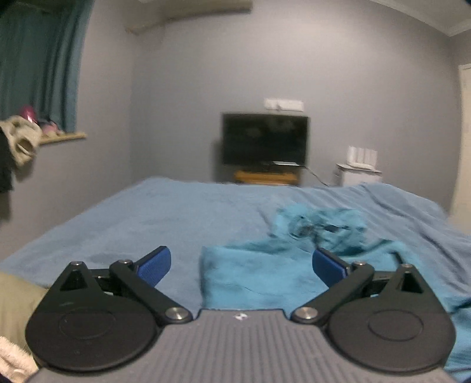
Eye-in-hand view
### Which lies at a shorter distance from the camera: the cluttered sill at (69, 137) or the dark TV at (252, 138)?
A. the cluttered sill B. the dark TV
A.

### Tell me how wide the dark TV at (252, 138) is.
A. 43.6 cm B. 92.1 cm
A.

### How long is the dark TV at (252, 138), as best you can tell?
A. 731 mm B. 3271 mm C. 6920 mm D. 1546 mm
A.

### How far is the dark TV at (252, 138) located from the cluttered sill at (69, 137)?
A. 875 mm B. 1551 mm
B.

